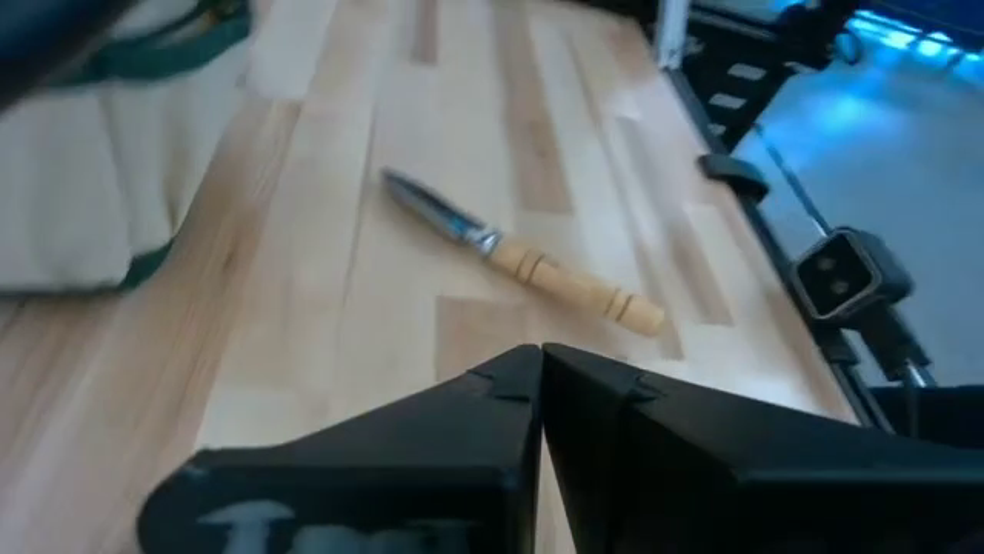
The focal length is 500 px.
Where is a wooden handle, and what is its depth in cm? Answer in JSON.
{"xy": [517, 259], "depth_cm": 26.0}
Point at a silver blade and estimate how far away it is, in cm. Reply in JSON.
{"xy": [458, 225], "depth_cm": 27.0}
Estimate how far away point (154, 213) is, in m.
0.189
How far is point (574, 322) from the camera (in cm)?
26.0
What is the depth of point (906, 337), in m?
0.261
